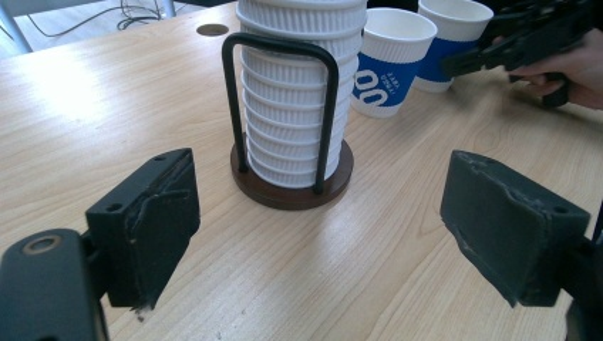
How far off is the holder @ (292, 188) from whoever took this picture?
Roughly 24.3 centimetres.
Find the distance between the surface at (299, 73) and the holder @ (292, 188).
Roughly 9.7 centimetres in a straight line.
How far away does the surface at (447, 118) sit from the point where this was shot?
Its depth is about 34.8 centimetres.
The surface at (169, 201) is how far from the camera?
Around 8.3 centimetres.
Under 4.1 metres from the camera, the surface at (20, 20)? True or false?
true
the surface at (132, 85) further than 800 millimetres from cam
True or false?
false
